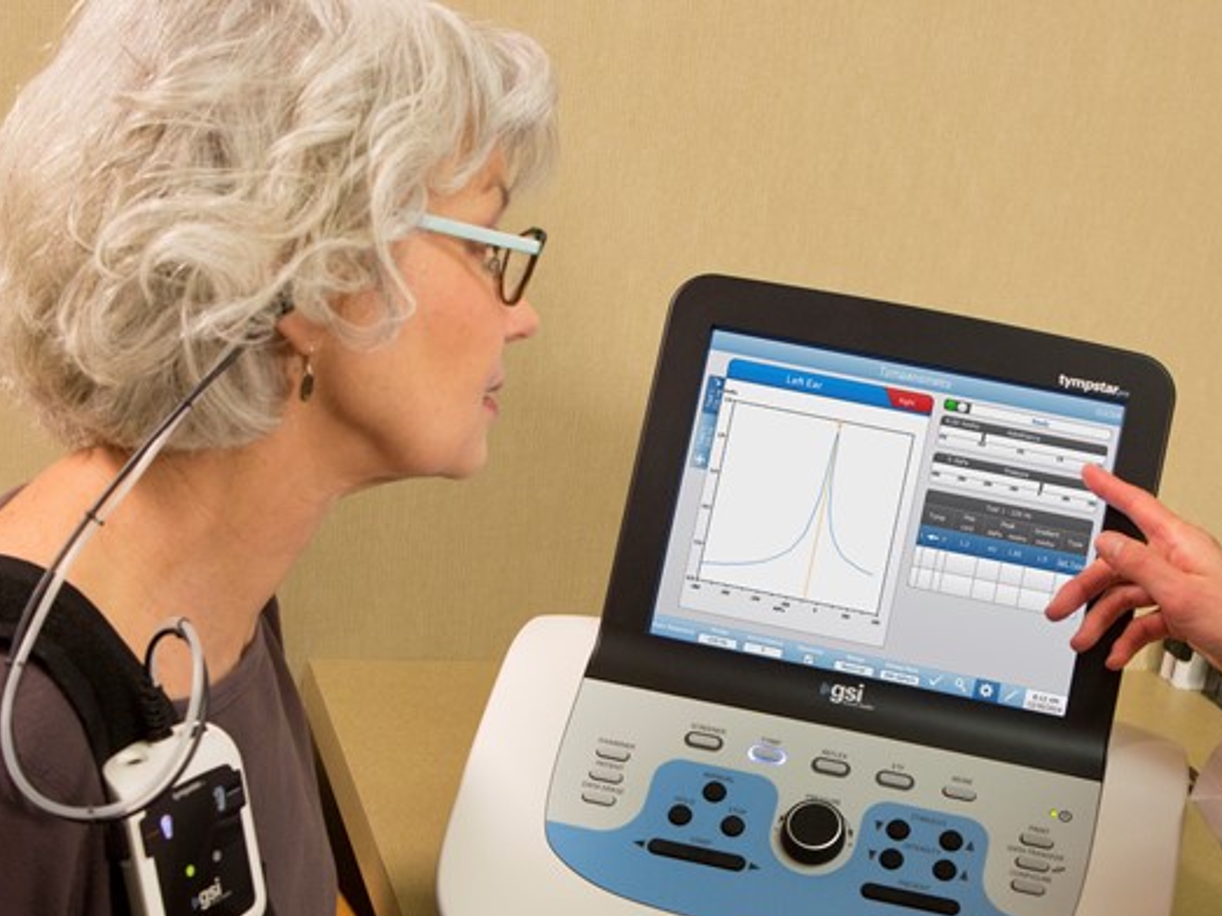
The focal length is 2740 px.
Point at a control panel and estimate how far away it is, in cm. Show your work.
Position in the image: (816, 828)
Edge pixels: (552, 781), (1078, 882)
Size in the image = √((1078 − 552)² + (882 − 781)²) = 536 px
Actual size ≈ 26.1 cm
Depth = focal length × actual size / size in the image = 2740 × 26.1 / 536 = 133.4 cm
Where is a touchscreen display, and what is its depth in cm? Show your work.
Position in the image: (884, 519)
Edge pixels: (678, 491), (1089, 547)
Size in the image = √((1089 − 678)² + (547 − 491)²) = 415 px
Actual size ≈ 21.0 cm
Depth = focal length × actual size / size in the image = 2740 × 21.0 / 415 = 138.7 cm
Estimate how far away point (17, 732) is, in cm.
105.8
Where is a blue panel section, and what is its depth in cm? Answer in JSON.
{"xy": [786, 900], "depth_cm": 130.5}
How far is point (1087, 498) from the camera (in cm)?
138.1
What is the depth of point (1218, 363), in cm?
182.7
